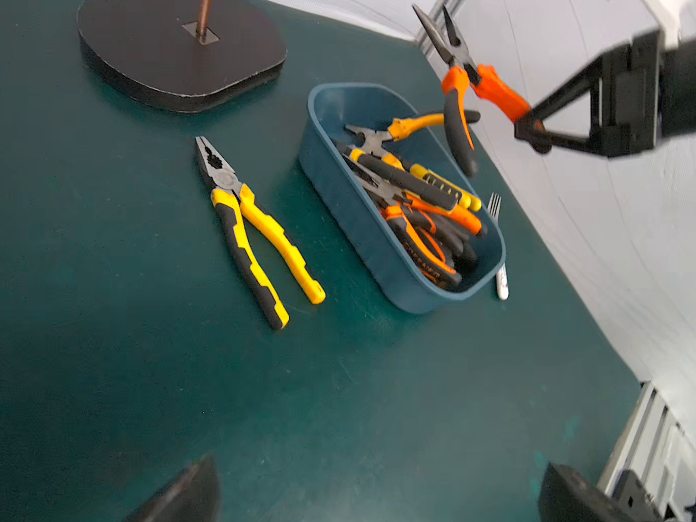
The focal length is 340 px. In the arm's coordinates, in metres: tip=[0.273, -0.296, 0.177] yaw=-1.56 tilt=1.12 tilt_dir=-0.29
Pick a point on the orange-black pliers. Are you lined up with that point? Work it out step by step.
Orange-black pliers: at (465, 75)
Spot straight below the gripper: (243, 506)
Offset right in the image ≈ 0.081 m
Offset up in the image ≈ 0.281 m
Image right, in the arm's axes = (cos(yaw), sin(yaw)) = (cos(-1.56), sin(-1.56)) = (0.011, -1.000)
Image up, in the arm's axes = (-sin(yaw), cos(yaw)) = (1.000, 0.011)
Move = offset right × image right + offset up × image up = 0.081 × (0.011, -1.000) + 0.281 × (1.000, 0.011) = (0.282, -0.078) m
Goal = tip + move = (0.273, -0.296) + (0.282, -0.078) = (0.555, -0.374) m
Distance to move = √(0.282² + (-0.078)²) = 0.293 m
Lined up (within 0.02 m)? 0.293 ≥ 0.02, so no
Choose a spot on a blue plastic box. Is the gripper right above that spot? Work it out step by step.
Blue plastic box: at (361, 104)
Spot straight below the gripper: (243, 506)
Offset right in the image ≈ 0.042 m
Offset up in the image ≈ 0.374 m
Image right, in the arm's axes = (cos(yaw), sin(yaw)) = (cos(-1.56), sin(-1.56)) = (0.011, -1.000)
Image up, in the arm's axes = (-sin(yaw), cos(yaw)) = (1.000, 0.011)
Move = offset right × image right + offset up × image up = 0.042 × (0.011, -1.000) + 0.374 × (1.000, 0.011) = (0.374, -0.038) m
Goal = tip + move = (0.273, -0.296) + (0.374, -0.038) = (0.647, -0.334) m
Distance to move = √(0.374² + (-0.038)²) = 0.376 m
Lined up (within 0.02 m)? 0.376 ≥ 0.02, so no
